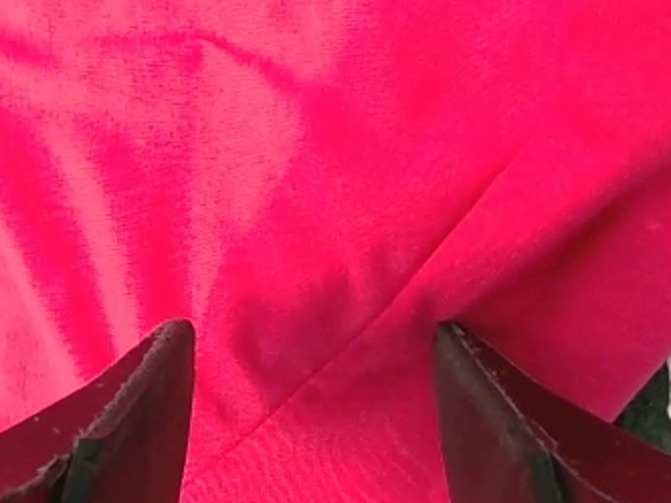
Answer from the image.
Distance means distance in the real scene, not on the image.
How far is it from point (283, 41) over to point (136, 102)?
3.4 centimeters
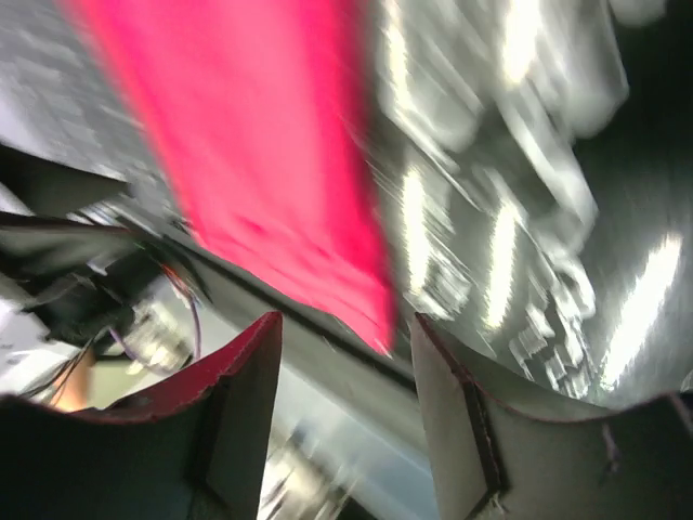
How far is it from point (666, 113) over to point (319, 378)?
40.6 centimeters
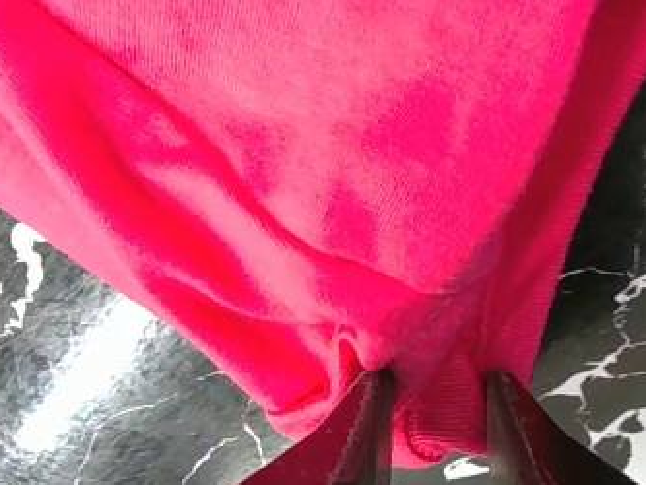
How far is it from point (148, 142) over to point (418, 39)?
4.7 centimeters
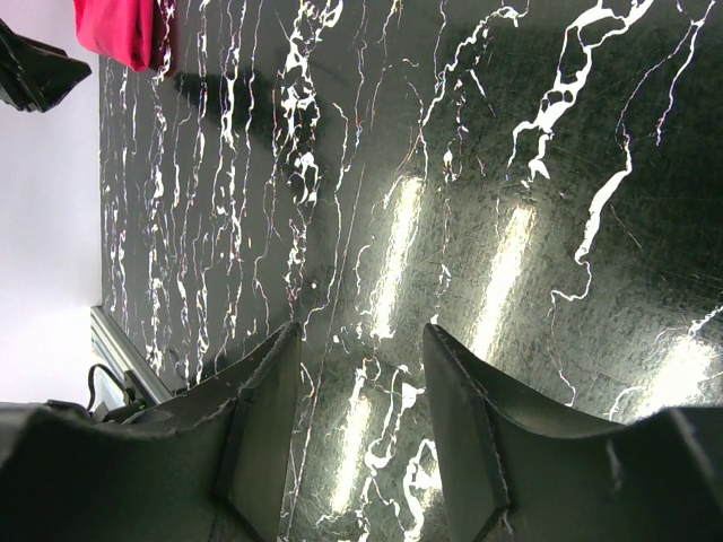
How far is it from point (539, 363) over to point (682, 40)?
16.5 centimeters
